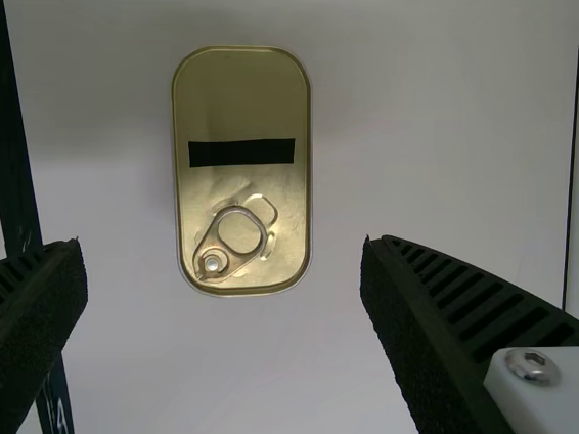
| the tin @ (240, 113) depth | 16.2 centimeters |
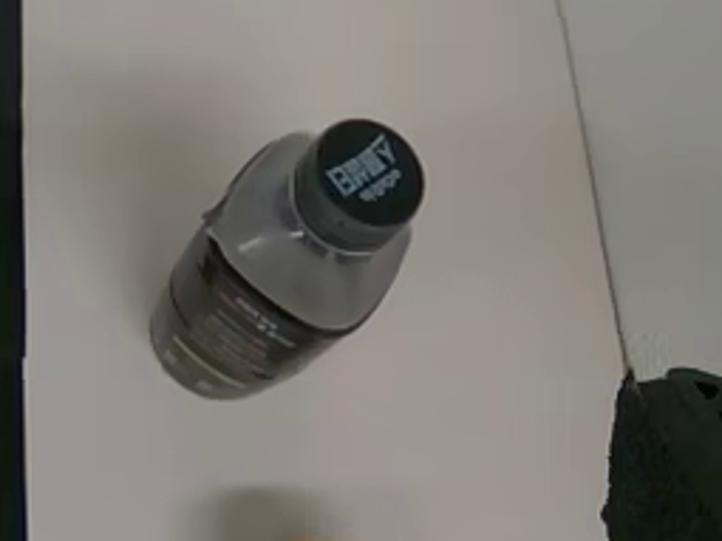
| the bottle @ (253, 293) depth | 38.2 centimeters |
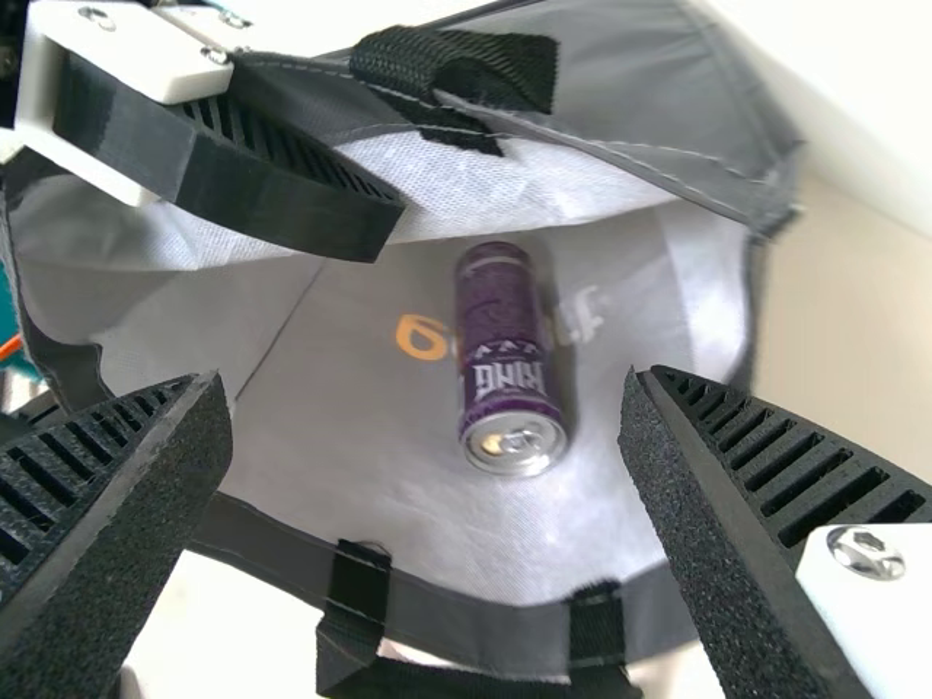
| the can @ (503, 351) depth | 30.7 centimeters |
